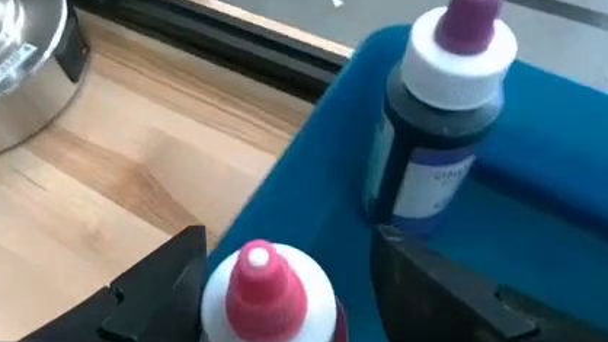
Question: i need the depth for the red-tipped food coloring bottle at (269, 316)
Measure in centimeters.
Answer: roughly 8.3 cm

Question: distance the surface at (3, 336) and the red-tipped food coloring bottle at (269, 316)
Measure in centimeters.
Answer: roughly 16.1 cm

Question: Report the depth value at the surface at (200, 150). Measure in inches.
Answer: roughly 9.0 in

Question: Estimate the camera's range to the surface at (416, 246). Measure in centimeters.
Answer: roughly 9.5 cm

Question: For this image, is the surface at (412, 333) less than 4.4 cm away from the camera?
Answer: no

